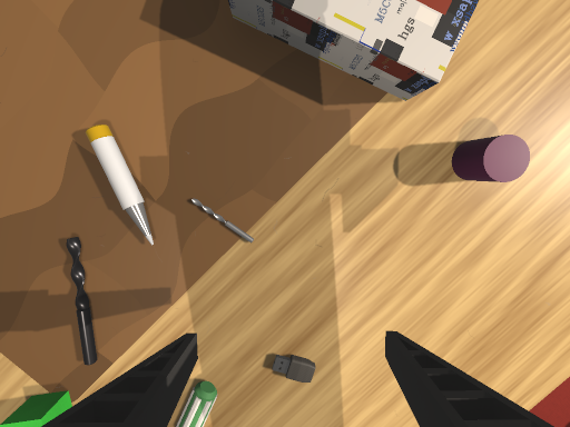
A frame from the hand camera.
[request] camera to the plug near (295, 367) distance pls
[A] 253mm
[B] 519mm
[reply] [A]
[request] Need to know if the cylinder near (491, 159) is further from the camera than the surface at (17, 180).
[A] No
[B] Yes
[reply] [A]
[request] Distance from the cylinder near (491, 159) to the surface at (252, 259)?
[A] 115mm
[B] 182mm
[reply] [B]
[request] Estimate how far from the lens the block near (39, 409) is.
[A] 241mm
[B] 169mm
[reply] [A]
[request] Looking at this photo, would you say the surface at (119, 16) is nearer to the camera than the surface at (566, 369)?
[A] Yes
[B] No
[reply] [A]
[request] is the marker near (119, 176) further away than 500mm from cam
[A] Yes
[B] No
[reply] [B]
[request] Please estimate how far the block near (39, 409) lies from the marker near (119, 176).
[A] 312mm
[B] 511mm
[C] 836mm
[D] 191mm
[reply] [D]
